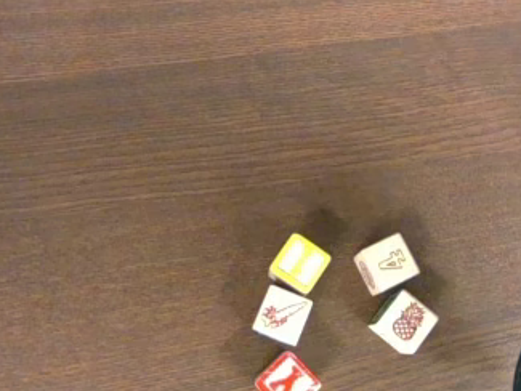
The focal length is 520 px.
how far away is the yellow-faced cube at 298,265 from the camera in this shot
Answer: Its depth is about 33.7 centimetres.
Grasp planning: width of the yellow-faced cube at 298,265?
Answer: Around 3.0 centimetres, I'd say.
